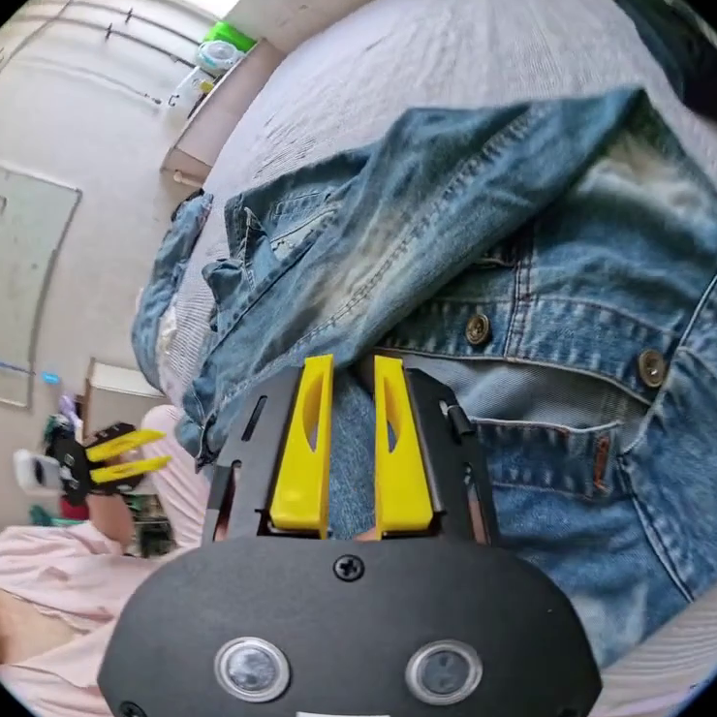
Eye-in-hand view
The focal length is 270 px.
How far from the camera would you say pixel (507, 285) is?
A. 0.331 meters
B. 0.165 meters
B
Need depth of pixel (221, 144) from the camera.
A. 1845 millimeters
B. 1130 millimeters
B
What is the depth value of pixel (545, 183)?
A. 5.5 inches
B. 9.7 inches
A
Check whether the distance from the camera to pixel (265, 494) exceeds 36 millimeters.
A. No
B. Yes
B
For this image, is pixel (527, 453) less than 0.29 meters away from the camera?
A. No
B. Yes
B
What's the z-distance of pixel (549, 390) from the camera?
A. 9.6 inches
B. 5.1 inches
B
